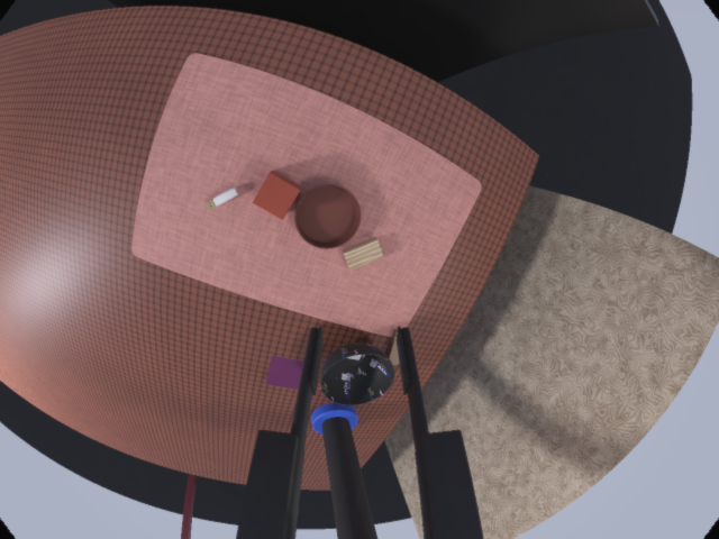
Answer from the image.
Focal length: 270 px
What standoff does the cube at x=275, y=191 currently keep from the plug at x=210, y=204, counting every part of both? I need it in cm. About 2.3 cm
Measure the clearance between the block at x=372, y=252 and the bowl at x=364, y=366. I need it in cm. About 10.6 cm
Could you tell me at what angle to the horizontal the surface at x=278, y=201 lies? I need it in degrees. About 0 deg
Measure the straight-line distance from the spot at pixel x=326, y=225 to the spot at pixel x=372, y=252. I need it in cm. About 6.7 cm
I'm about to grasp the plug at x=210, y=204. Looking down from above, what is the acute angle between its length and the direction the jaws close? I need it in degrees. About 20 deg
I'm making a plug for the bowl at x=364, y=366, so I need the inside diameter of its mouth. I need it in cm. About 10.8 cm
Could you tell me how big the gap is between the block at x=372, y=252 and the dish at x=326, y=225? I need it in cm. About 1.2 cm
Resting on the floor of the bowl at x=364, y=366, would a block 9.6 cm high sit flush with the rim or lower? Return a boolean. False
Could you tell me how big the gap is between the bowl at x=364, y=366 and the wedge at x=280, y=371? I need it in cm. About 3.7 cm
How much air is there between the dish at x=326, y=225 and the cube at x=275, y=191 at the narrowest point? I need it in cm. About 0.6 cm
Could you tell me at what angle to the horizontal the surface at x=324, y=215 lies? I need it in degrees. About 0 deg
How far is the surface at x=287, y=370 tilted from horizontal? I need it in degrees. About 10 deg
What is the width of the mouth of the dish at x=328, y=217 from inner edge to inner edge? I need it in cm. About 7.5 cm
